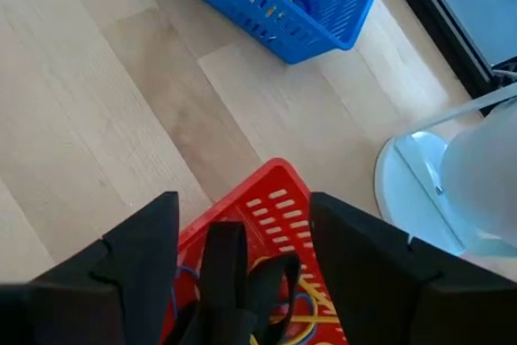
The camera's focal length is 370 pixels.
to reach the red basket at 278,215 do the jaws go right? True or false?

True.

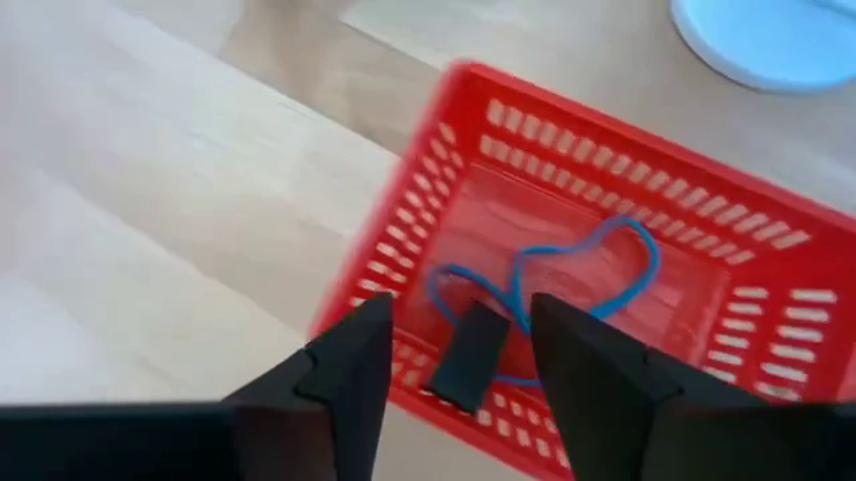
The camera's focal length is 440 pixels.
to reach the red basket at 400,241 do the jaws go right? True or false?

False.

